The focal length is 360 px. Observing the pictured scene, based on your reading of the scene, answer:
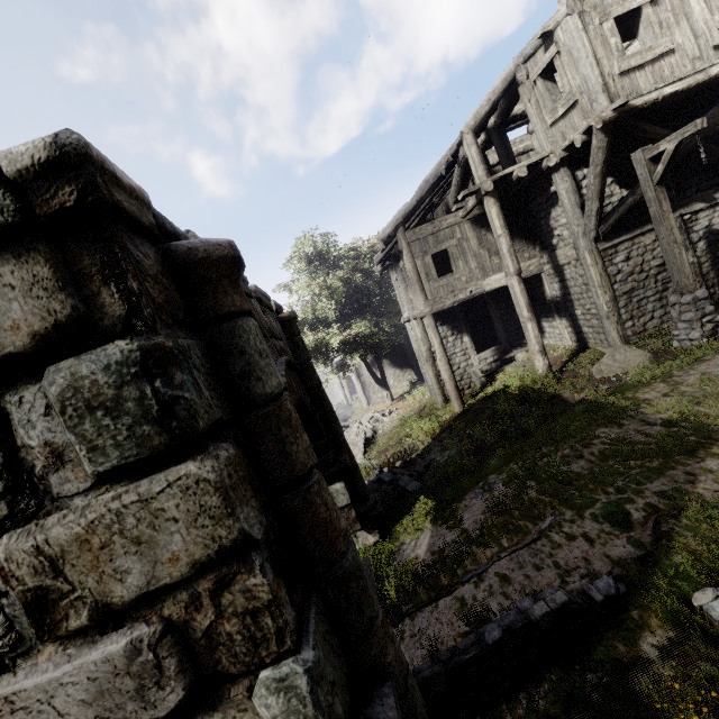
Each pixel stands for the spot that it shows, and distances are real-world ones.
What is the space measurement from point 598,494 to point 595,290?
767 centimetres

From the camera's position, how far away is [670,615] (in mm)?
3801

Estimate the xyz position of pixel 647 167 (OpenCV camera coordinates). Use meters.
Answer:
(6.67, -4.43, 8.32)

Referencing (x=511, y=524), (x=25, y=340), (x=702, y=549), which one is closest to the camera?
(x=25, y=340)

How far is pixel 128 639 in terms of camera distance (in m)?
1.79

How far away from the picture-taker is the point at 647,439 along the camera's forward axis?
19.8ft

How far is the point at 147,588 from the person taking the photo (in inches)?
70.3

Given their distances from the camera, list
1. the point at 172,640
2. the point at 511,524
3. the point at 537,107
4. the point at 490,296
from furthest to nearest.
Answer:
the point at 490,296, the point at 537,107, the point at 511,524, the point at 172,640

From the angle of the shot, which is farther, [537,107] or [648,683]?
[537,107]

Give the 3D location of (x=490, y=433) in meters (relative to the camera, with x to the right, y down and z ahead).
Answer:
(3.79, 2.13, 10.40)

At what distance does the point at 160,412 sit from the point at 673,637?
4.91m

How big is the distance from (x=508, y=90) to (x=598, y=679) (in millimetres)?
14156

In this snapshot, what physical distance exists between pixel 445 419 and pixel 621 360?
615cm

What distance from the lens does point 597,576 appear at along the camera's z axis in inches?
168

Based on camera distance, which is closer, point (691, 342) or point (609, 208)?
point (691, 342)

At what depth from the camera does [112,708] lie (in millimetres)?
1784

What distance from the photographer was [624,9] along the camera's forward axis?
835 cm

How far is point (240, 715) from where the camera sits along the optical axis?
1.91 meters

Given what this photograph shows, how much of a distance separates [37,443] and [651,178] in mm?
11578

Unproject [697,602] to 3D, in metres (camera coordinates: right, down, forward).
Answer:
(3.20, 2.31, 3.41)

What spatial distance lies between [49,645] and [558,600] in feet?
13.8

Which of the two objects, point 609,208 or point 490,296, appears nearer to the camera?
point 609,208

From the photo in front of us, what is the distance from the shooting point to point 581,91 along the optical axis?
8.97 m
